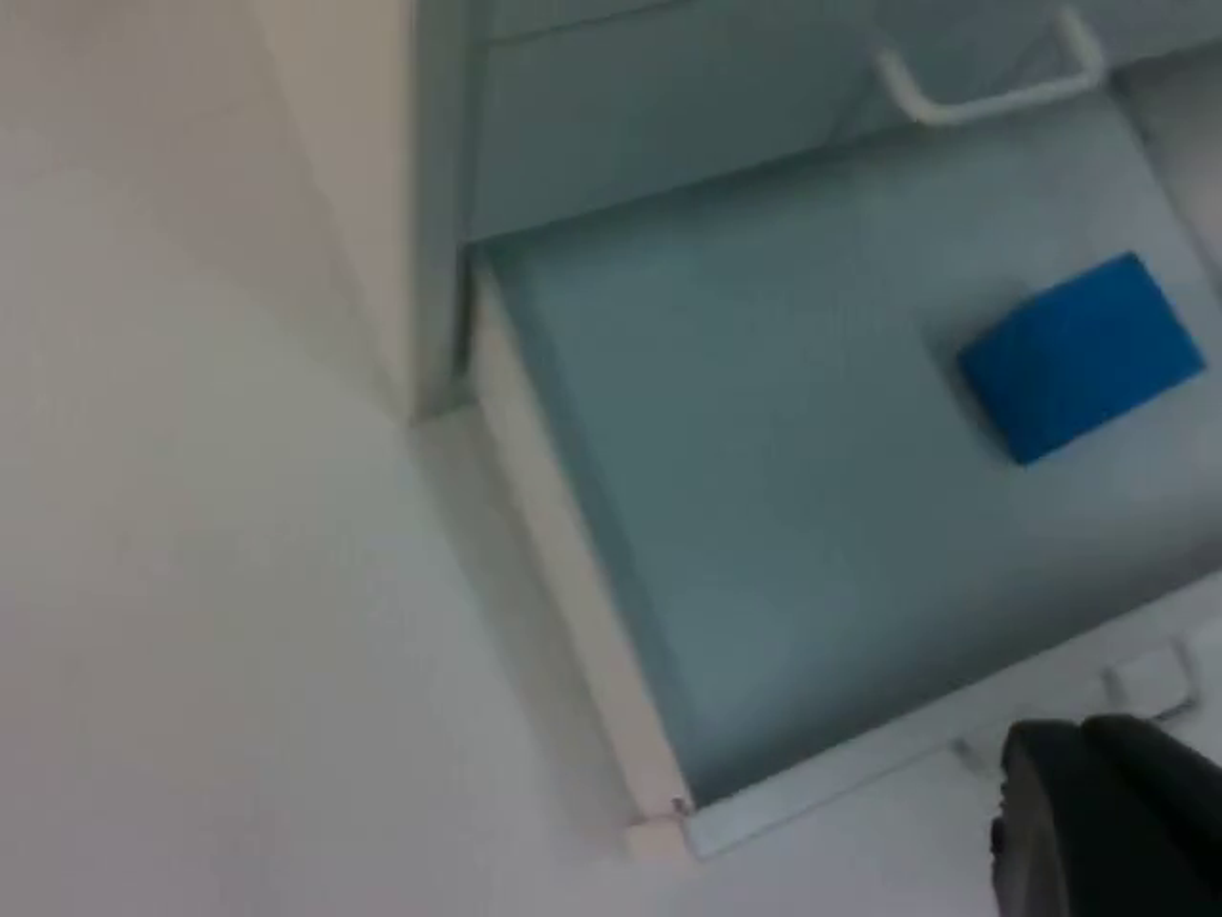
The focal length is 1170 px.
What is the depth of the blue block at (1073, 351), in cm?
41.4
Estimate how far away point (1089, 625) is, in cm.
42.7
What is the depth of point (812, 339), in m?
0.462
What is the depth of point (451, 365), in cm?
39.2
